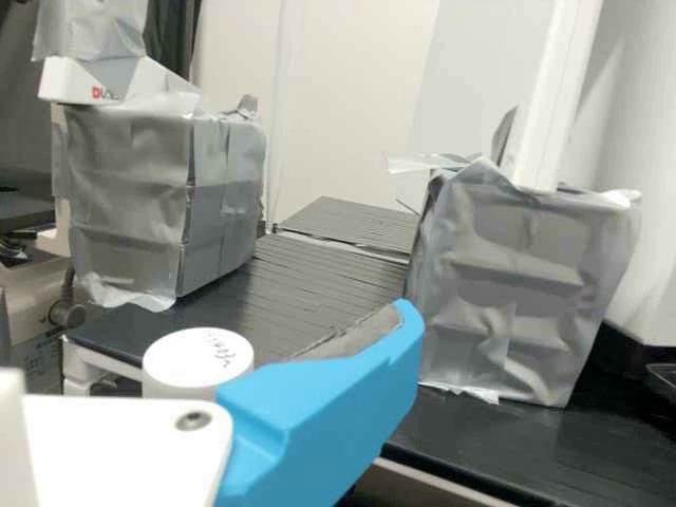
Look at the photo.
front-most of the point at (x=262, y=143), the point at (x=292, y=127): the point at (x=262, y=143)
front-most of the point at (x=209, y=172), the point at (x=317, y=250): the point at (x=209, y=172)
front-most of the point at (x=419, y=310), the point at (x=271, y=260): the point at (x=419, y=310)
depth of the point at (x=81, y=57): 26.7cm
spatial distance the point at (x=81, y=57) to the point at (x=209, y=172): 9.3cm
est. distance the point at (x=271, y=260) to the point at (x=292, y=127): 83.2cm
